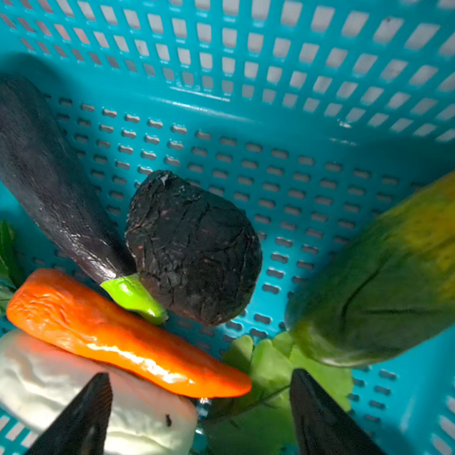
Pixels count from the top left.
Operator: how far sideways is the carrot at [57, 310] from the tool tip
I need it in centimeters.
Robot: Best guess: 7.3 centimetres to the left.
Operator: In the image from the wrist camera, what shift lines the gripper up on the eggplant at [32, 158], in centimeters?
Robot: You'd go 8.2 centimetres to the left and 6.3 centimetres up.
Operator: what's the forward distance to the eggplant at [32, 158] from the fingertips along the gripper's axis
I need it in centimeters.
Robot: 7.3 centimetres or so.
Operator: how much further forward from the jaw tips to the carrot
I need it in centimeters.
Robot: 4.6 centimetres or so.
